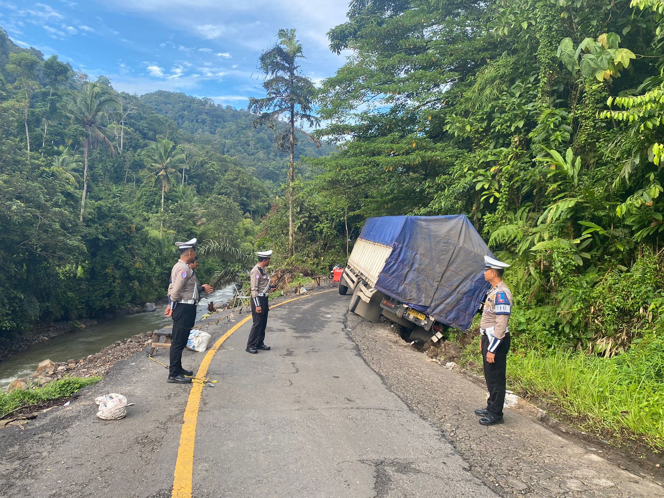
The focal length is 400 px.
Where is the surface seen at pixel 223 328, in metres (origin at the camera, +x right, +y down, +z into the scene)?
(-2.56, 1.86, 9.50)

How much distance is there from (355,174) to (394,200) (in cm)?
194

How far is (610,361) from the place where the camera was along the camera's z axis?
517 cm

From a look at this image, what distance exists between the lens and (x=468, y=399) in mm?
5117

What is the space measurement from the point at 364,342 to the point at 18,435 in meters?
5.87

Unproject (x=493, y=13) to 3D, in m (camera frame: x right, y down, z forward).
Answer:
(5.25, -7.67, 13.16)

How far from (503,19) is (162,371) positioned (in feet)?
33.9

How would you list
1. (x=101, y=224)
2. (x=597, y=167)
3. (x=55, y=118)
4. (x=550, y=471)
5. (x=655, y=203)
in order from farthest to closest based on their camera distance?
(x=55, y=118)
(x=101, y=224)
(x=597, y=167)
(x=655, y=203)
(x=550, y=471)

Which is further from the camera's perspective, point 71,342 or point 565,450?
point 71,342

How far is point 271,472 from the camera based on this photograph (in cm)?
318

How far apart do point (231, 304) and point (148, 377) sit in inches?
464

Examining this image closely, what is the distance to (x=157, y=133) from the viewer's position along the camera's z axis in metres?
70.2

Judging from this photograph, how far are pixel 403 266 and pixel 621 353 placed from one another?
13.3ft

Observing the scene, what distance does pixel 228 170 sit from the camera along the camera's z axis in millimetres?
62375

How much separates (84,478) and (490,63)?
12.2 meters

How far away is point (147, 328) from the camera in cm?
1961

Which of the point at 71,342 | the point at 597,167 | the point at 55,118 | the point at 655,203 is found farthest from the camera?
the point at 55,118

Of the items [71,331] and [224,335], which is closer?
[224,335]

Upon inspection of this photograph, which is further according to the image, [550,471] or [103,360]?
[103,360]

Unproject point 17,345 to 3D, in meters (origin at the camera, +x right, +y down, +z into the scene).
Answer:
(-13.42, 4.12, 17.28)

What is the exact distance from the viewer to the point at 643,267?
5.72 metres

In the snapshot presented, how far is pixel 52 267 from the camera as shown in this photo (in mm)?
20109

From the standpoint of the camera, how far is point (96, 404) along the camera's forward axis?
451 centimetres
